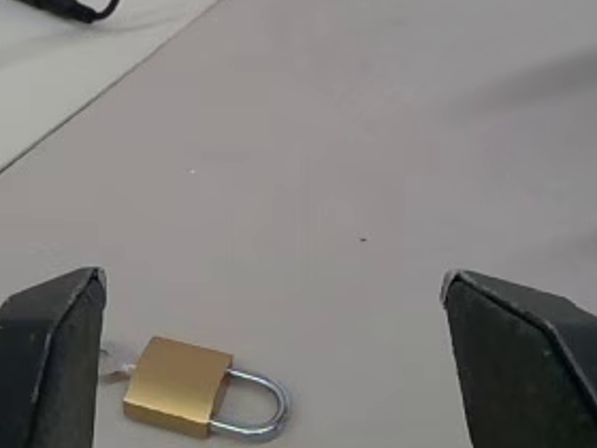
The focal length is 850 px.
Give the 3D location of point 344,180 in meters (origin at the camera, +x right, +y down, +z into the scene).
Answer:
(0.014, -0.014, 0.287)

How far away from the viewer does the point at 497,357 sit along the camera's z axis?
3.56 inches

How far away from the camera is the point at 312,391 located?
0.724 feet

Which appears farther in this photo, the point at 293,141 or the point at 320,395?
the point at 293,141

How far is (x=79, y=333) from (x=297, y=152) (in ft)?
0.700

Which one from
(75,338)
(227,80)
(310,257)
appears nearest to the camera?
(75,338)

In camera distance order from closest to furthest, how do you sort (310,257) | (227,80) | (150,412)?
(150,412), (310,257), (227,80)

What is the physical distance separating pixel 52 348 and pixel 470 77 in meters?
0.287

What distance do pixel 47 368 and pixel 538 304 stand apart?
4.8cm

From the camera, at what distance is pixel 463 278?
0.102 metres

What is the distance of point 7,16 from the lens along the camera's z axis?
1.163 ft

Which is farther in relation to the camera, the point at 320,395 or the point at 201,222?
the point at 201,222

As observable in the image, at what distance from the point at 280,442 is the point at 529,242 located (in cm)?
10.7

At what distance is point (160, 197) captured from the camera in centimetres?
27.4

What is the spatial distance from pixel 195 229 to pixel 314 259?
39mm

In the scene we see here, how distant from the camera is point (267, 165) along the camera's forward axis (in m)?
0.290

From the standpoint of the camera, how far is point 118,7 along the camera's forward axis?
14.26 inches

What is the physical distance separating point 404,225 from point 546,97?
0.314 feet

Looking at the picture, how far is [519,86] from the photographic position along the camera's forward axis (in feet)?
1.099

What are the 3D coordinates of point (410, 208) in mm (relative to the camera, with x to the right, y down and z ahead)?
(35, -5, 278)

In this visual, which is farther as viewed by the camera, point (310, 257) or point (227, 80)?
point (227, 80)

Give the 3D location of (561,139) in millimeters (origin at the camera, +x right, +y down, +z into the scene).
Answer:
(91, -29, 309)

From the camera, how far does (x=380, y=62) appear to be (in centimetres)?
34.5
